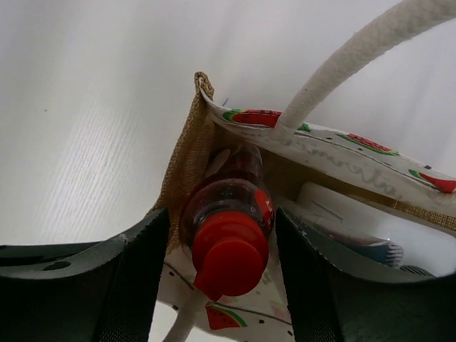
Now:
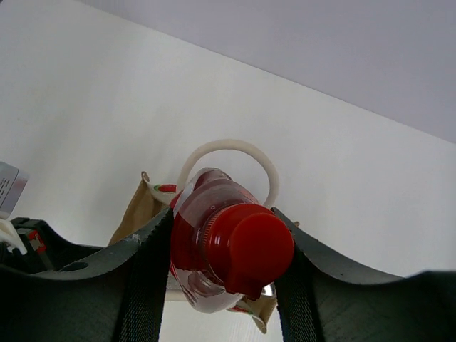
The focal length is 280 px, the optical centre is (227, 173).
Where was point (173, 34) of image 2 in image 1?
out of view
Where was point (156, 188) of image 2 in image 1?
[228, 116]
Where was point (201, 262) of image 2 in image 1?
on the gripper
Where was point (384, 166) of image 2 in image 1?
out of view
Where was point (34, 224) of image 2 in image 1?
moved
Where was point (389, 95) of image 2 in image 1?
out of view
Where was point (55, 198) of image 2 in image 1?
[59, 113]
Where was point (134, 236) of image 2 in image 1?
on the gripper
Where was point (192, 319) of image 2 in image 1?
hidden
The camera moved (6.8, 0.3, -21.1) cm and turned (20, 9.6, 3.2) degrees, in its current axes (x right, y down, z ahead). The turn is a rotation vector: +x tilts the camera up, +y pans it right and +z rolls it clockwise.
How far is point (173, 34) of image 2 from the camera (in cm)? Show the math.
Match in image 1: out of view, so can't triangulate
Depth by eye ≈ 59.1 cm
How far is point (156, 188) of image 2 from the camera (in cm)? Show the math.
Match in image 1: (228, 116)
Lens distortion: small
Without the rotation = (228, 116) rotated by (-20, -9.6, -3.2) degrees = (180, 216)
Disparity in y = 216 − 188 = 28 px
Pixels from centre = 216 − 173 = 43 px
Depth = (focal length × move down − pixels from centre × move ahead) / disparity = (280 × 0.3 − 43 × (-21.1)) / 28 = (84 − (-907.3)) / 28 = 991.3 / 28 = 35.4 cm
